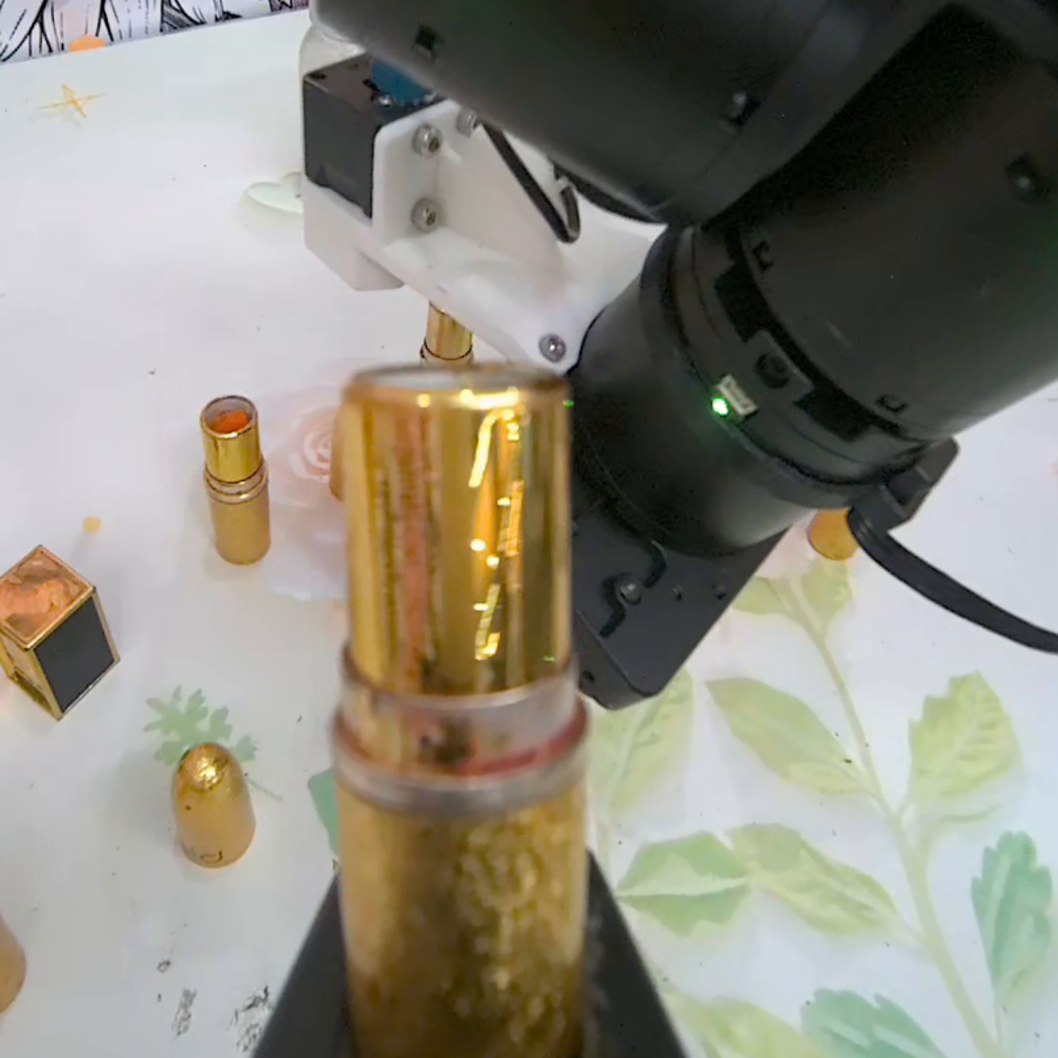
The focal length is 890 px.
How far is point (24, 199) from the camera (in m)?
0.42
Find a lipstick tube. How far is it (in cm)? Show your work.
Location: (417, 932)
Endpoints: (338, 792), (582, 792)
Span in pixels = 582 - 338 = 244 px
True span ≈ 1.8 cm
Depth = focal length × true span / span in pixels = 890 × 1.8 / 244 = 6.6 cm
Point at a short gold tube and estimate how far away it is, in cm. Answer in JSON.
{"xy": [233, 444], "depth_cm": 26.2}
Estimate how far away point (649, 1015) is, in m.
0.07
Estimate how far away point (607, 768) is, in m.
0.26
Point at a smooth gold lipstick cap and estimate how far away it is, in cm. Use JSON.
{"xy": [435, 576], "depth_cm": 6.1}
